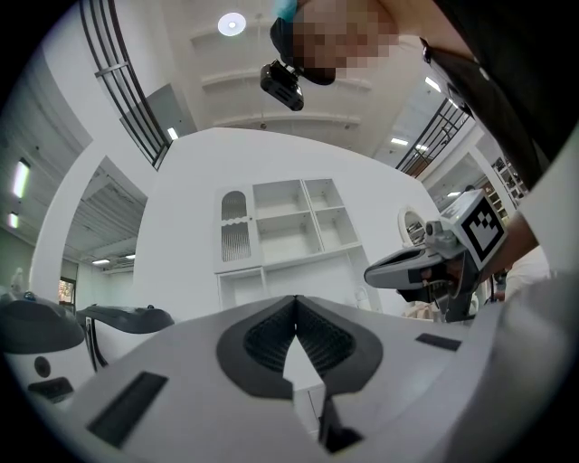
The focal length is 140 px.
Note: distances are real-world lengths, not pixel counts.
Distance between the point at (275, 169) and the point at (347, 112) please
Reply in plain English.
The Euclidean distance from the point at (275, 169) to the point at (347, 112) measures 12.8ft.

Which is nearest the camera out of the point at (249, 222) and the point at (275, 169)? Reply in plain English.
Of the point at (249, 222) and the point at (275, 169), nearest the camera position is the point at (249, 222).

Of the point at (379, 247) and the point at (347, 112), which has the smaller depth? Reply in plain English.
Comparing the point at (379, 247) and the point at (347, 112), the smaller distance from the camera belongs to the point at (379, 247).

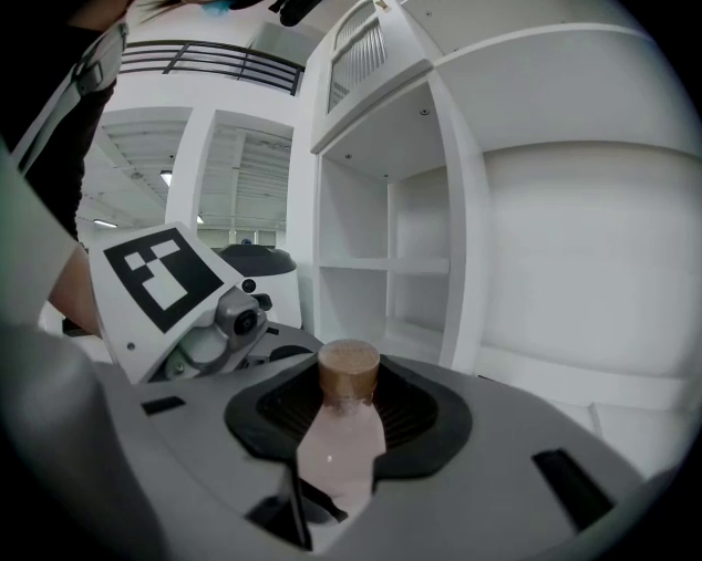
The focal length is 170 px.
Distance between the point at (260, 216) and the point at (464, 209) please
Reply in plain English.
The Euclidean distance from the point at (260, 216) to the point at (464, 209) measures 16.8ft.

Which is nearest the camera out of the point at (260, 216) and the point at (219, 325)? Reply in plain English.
Of the point at (260, 216) and the point at (219, 325), nearest the camera position is the point at (219, 325).

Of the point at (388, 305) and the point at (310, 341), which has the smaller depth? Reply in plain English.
Comparing the point at (388, 305) and the point at (310, 341), the smaller distance from the camera belongs to the point at (310, 341).

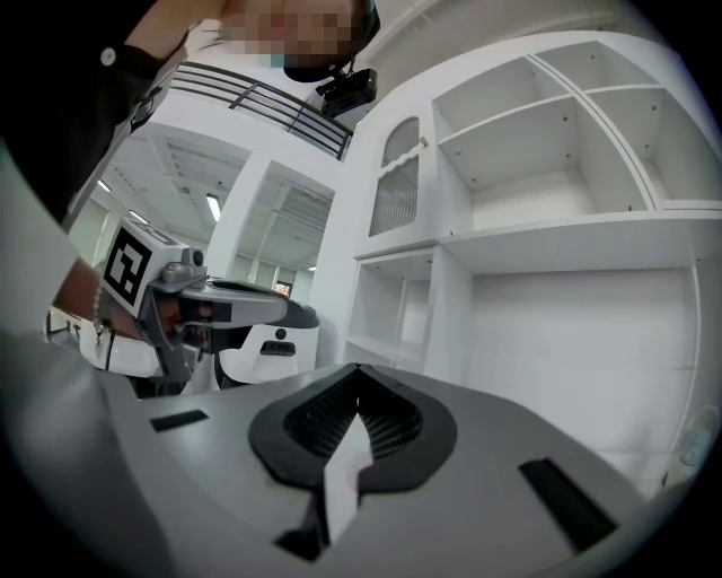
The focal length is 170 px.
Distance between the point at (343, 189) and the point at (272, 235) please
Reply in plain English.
The Euclidean distance from the point at (343, 189) to the point at (272, 235) measures 9.6ft.

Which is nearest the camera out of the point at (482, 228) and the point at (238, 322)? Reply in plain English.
Of the point at (482, 228) and the point at (238, 322), nearest the camera position is the point at (238, 322).

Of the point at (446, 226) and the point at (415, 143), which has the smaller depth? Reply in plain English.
Comparing the point at (446, 226) and the point at (415, 143), the smaller distance from the camera belongs to the point at (446, 226).

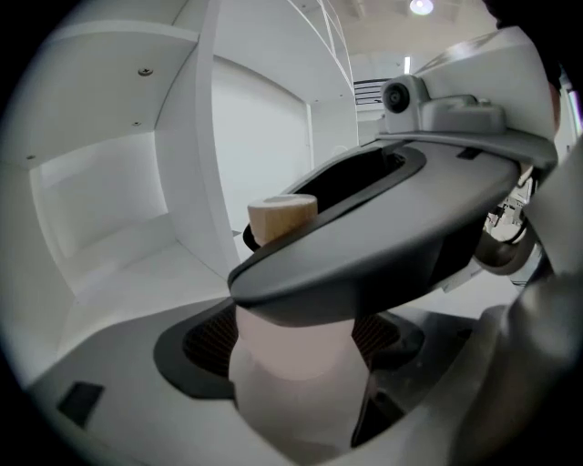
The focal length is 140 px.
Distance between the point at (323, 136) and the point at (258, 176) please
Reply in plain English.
The Euclidean distance from the point at (323, 136) to the point at (258, 176) measures 1.6ft.

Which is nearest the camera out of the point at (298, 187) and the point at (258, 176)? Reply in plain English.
Of the point at (298, 187) and the point at (258, 176), nearest the camera position is the point at (298, 187).

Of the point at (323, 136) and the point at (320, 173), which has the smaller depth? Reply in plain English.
Comparing the point at (323, 136) and the point at (320, 173), the smaller distance from the camera belongs to the point at (320, 173).

